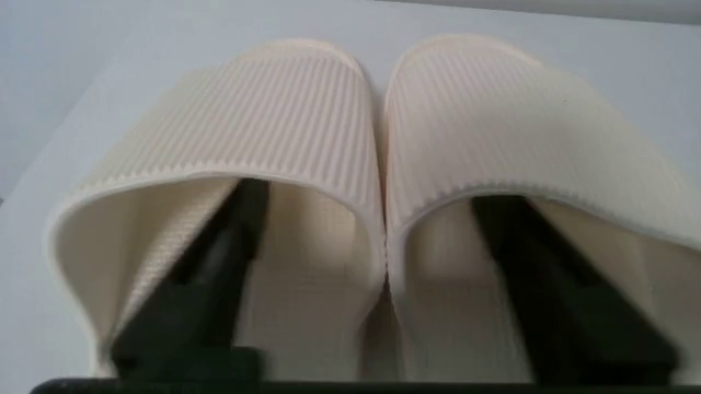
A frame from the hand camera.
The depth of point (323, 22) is 21 cm.
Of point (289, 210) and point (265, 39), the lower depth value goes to point (289, 210).
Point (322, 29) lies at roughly 21 cm from the camera.
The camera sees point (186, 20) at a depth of 21 cm.
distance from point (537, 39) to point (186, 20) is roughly 20 cm
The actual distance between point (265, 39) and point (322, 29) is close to 3 cm.
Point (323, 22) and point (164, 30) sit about 9 cm from each other.
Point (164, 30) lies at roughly 21 cm from the camera.
